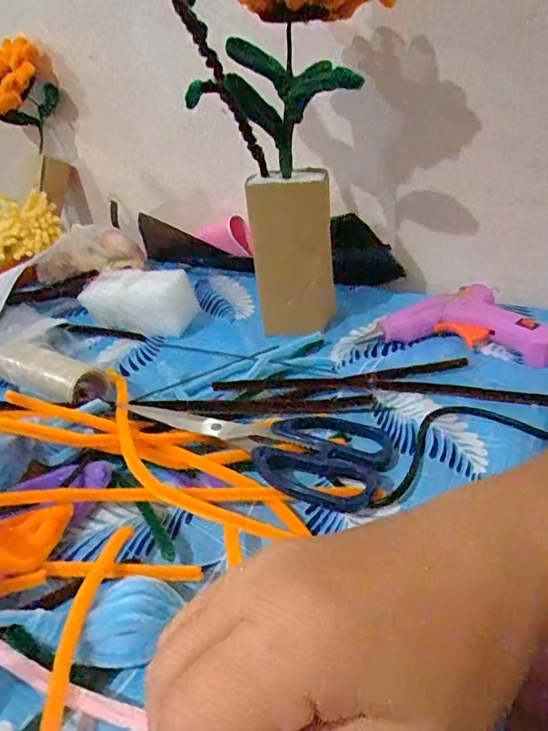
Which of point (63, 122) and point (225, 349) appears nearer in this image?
point (225, 349)

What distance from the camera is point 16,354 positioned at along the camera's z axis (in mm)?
444

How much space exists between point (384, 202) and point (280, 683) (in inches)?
18.54

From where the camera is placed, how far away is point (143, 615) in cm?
23.4

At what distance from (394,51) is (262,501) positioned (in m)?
0.397

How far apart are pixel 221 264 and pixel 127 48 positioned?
0.879 ft

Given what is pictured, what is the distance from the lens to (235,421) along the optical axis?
35.2cm

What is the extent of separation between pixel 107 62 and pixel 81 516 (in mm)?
567

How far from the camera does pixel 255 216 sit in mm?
430

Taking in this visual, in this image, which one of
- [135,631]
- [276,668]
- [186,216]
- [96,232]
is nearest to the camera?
[276,668]

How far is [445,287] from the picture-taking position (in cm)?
53.4

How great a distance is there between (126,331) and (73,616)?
31.3cm

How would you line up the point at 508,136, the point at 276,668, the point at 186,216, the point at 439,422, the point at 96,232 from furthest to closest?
1. the point at 186,216
2. the point at 96,232
3. the point at 508,136
4. the point at 439,422
5. the point at 276,668

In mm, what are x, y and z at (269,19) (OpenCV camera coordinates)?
(-3, -249, 373)

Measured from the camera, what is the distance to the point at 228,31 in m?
0.424

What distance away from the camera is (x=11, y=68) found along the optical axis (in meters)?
0.676

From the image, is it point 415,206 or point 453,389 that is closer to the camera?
point 453,389

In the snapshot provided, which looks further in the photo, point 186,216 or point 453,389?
point 186,216

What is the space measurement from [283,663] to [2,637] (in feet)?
0.591

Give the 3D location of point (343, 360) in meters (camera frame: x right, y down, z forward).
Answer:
(0.055, -0.004, 0.424)

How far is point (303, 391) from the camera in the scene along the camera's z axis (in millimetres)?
377

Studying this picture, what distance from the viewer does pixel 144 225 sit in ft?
2.110

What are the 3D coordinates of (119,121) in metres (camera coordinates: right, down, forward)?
(-0.199, -0.315, 0.678)
